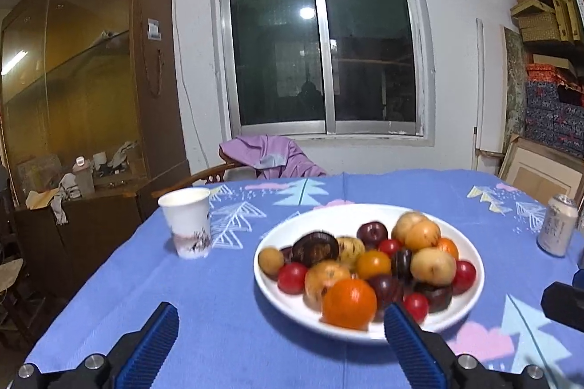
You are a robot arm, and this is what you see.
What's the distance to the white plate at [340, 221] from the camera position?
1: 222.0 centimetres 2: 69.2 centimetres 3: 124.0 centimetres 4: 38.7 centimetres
4
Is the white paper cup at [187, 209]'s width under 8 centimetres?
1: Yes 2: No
1
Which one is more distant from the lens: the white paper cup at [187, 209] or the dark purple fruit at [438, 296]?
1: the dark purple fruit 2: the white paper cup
2
